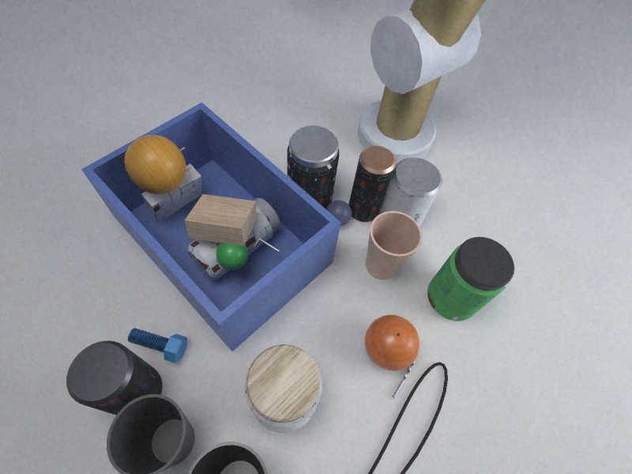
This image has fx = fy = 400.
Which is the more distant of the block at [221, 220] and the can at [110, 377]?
block

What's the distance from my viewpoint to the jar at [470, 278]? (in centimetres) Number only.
49.1

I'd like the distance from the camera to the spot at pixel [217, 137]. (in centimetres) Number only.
63.6

